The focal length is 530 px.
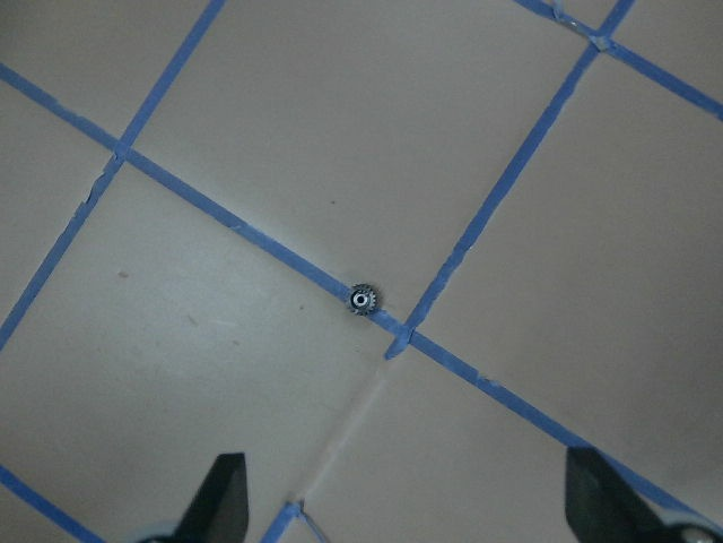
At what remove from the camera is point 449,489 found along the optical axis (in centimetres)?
35.1

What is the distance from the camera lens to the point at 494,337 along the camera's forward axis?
1.162 feet

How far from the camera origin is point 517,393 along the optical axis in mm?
351

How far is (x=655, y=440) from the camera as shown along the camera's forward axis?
0.344 meters

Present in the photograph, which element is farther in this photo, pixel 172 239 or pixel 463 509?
pixel 172 239

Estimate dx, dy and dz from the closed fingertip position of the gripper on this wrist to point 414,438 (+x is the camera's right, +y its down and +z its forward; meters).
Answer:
(0.022, 0.055, 0.194)

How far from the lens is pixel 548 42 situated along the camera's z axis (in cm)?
36.2

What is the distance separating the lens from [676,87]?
0.355m

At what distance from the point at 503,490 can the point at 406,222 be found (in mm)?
191

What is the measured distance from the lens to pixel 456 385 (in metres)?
0.354

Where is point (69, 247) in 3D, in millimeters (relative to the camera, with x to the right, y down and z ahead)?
(-212, -18, 377)

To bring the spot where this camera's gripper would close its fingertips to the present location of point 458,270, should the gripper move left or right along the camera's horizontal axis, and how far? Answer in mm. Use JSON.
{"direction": "right", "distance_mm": 52}

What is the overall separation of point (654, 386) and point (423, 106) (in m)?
0.243

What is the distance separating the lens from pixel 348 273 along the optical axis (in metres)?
0.363

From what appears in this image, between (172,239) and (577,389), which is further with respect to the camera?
(172,239)

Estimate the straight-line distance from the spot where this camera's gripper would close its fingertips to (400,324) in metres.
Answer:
0.200

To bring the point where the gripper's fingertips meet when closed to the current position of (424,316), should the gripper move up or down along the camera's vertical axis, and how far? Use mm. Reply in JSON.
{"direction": "up", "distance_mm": 27}

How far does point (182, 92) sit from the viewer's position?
378mm

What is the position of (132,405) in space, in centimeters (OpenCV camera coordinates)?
(-16.2, 9.4, 36.8)

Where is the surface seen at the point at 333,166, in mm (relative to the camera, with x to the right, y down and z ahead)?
(-21, -73, 368)

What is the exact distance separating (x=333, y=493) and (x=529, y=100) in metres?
0.300

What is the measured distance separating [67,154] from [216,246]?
0.430ft

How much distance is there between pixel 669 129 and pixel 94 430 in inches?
17.60

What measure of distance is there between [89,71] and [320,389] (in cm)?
28.5
